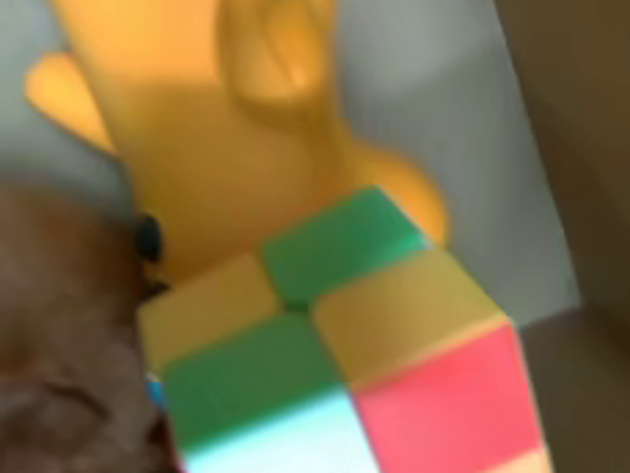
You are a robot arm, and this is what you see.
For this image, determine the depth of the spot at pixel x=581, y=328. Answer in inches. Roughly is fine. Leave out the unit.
9
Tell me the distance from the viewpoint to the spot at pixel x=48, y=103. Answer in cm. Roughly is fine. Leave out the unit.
21
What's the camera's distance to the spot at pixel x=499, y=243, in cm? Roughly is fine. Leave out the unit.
24
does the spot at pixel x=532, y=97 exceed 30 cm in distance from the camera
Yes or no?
No.
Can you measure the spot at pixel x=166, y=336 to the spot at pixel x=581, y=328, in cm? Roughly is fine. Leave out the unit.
13
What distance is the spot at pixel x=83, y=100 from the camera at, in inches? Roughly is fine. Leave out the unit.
8
